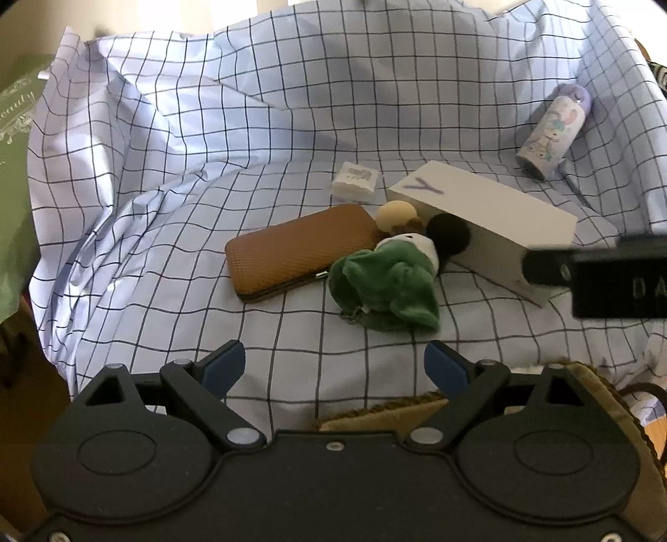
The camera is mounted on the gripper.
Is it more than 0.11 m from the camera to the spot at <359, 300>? Yes
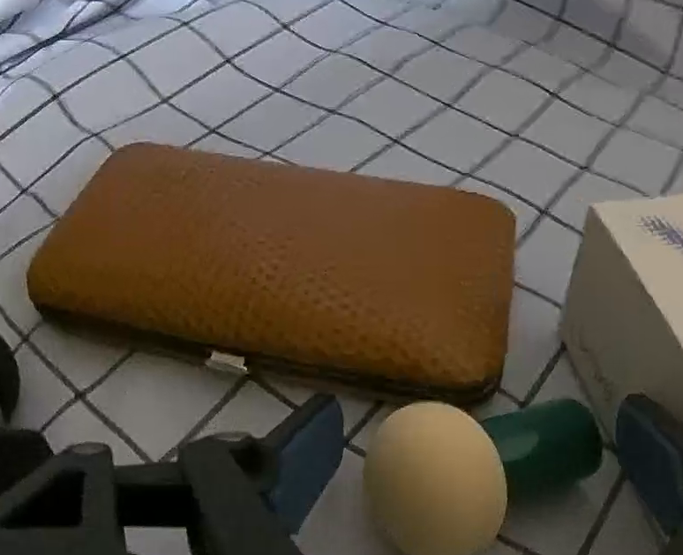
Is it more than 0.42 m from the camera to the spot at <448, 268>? No
